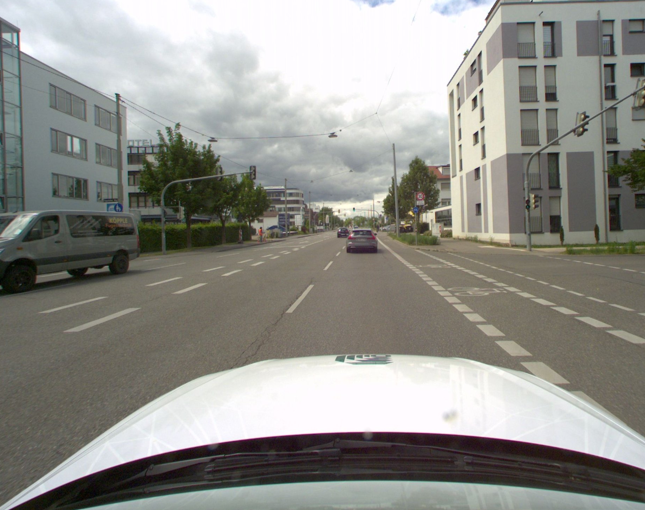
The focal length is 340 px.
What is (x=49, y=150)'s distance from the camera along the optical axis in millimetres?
29901

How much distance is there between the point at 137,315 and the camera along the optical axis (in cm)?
649

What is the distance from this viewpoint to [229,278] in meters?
10.7

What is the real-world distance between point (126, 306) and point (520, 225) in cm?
2166

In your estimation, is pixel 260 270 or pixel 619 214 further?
pixel 619 214

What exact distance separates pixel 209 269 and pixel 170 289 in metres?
4.24

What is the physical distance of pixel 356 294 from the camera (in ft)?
25.1

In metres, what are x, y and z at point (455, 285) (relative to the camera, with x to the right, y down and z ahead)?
(3.35, 0.75, 8.31)

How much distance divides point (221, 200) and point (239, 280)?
27099 millimetres

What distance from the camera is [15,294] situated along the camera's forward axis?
32.9 feet

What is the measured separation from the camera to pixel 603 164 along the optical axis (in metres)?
19.9

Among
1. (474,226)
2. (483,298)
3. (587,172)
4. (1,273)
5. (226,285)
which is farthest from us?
(474,226)

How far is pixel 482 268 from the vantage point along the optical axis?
11330mm

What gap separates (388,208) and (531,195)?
2973 centimetres

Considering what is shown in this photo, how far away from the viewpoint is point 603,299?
6176 millimetres

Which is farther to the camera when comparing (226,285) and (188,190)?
(188,190)

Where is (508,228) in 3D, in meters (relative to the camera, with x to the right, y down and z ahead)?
(12.20, -1.71, 21.03)

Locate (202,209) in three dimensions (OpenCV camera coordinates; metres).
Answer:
(-10.84, -4.24, 32.70)

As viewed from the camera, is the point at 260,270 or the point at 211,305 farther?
the point at 260,270

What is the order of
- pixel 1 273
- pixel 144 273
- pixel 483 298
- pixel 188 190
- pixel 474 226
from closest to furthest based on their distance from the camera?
pixel 483 298
pixel 1 273
pixel 144 273
pixel 474 226
pixel 188 190

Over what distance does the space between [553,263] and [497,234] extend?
38.9ft

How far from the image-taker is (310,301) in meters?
7.14

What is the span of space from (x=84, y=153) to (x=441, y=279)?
36.3m
